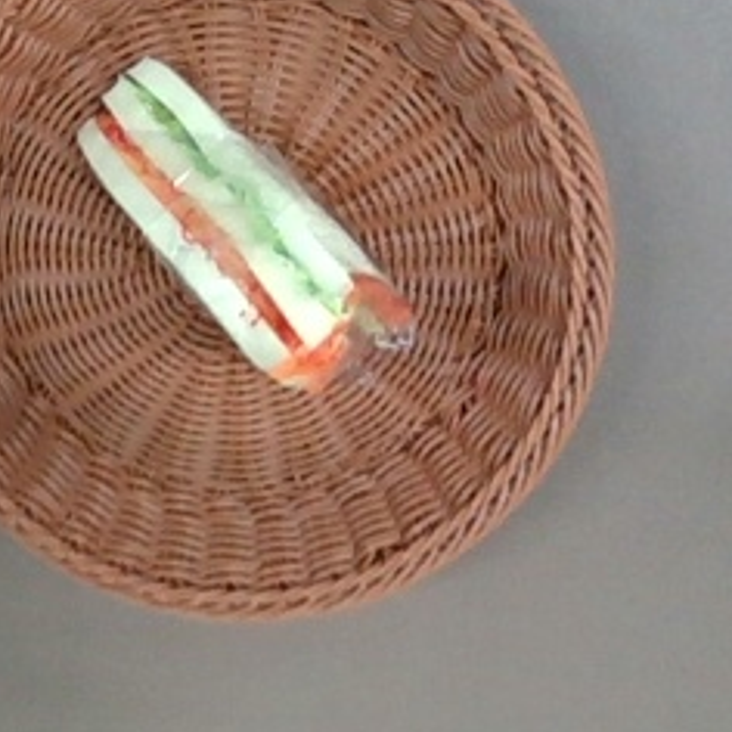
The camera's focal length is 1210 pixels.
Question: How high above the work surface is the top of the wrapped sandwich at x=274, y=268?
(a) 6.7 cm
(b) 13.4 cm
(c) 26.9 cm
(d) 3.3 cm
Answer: b

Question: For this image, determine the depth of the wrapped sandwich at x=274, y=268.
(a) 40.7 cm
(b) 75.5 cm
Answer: a

